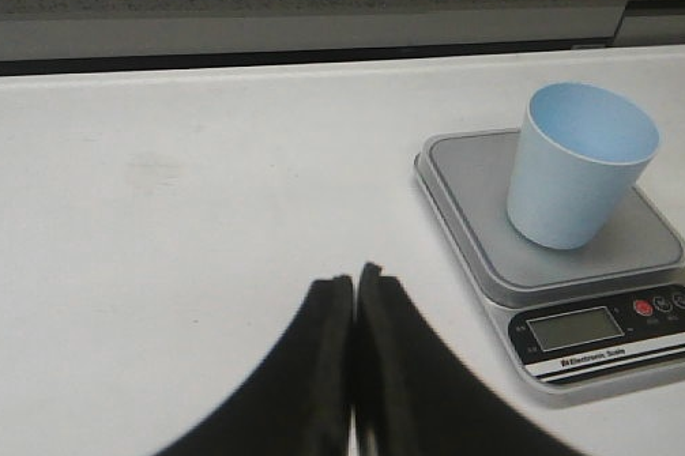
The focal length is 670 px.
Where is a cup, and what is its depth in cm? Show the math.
Pixel: (587, 142)
Opposite edges: (519, 231), (615, 94)
Apparent span = sqrt((615 - 519)^2 + (231 - 94)^2) = 167 px
Physical span ≈ 10.0 cm
Distance from the camera = focal length * physical span / apparent span = 670 * 10.0 / 167 = 40.1 cm
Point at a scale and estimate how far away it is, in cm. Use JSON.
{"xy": [612, 316], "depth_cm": 40.0}
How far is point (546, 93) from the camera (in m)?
0.396
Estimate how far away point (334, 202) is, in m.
0.480
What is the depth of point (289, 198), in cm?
47.7
